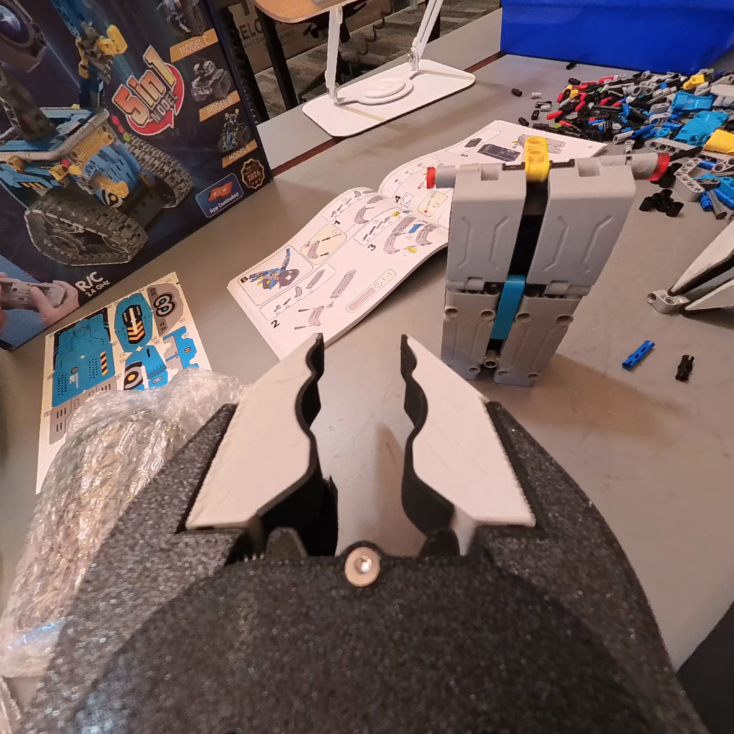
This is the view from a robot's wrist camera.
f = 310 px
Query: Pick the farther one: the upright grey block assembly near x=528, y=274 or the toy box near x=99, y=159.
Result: The toy box
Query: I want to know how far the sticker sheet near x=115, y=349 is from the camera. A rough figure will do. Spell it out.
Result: Ten inches
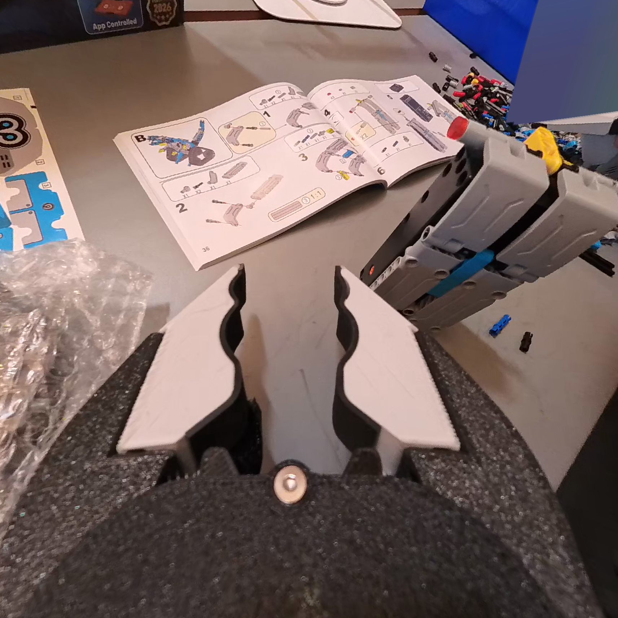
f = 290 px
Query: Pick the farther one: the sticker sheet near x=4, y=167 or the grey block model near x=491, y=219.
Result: The sticker sheet
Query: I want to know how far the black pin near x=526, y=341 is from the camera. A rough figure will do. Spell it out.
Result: Nine inches
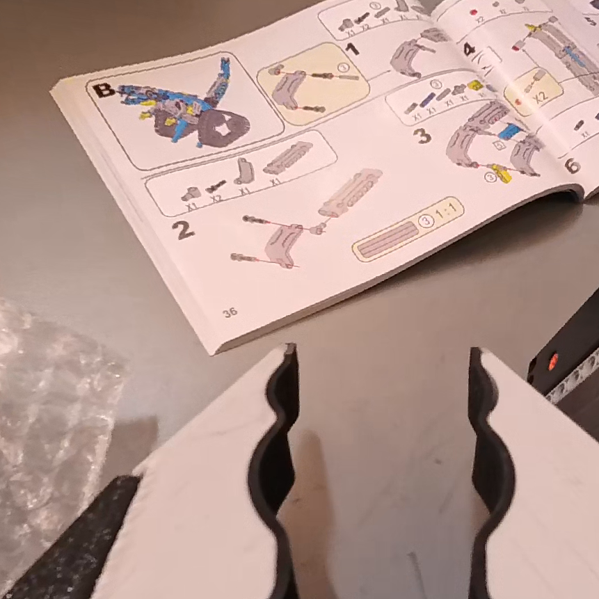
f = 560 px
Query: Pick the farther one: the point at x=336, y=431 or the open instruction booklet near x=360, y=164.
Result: The open instruction booklet near x=360, y=164
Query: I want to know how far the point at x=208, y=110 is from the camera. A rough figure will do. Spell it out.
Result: Ten inches
